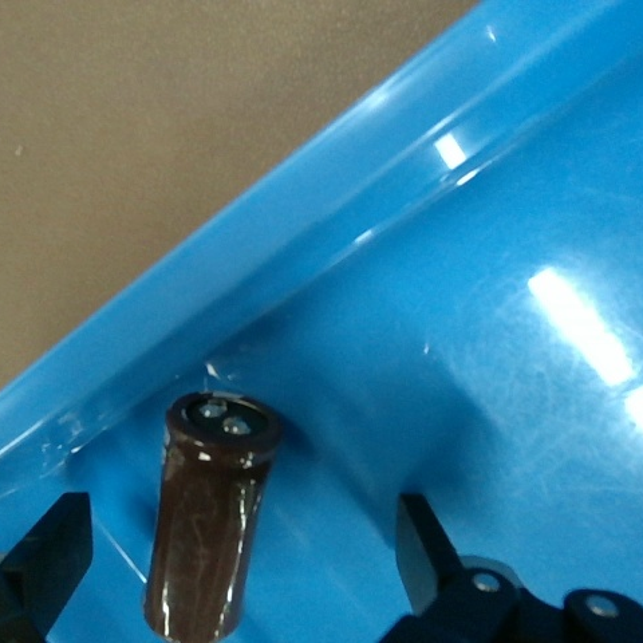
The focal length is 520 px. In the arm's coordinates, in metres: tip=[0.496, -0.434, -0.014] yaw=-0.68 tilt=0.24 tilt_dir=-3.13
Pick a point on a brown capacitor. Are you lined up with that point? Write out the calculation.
Brown capacitor: pixel (210, 519)
Where the gripper would land: (243, 523)
Offset right in the picture ≈ 0.001 m
Offset up in the picture ≈ 0.025 m
Picture right, in the arm's axes = (cos(yaw), sin(yaw)) = (cos(-0.68), sin(-0.68)) = (0.778, -0.629)
Picture up, in the arm's axes = (-sin(yaw), cos(yaw)) = (0.629, 0.778)
Move = offset right × picture right + offset up × picture up = 0.001 × (0.778, -0.629) + 0.025 × (0.629, 0.778) = (0.017, 0.019) m
Goal = tip + move = (0.496, -0.434) + (0.017, 0.019) = (0.513, -0.415) m
Distance to move = √(0.017² + 0.019²) = 0.025 m
Lined up (within 0.02 m)? 0.025 ≥ 0.02, so no
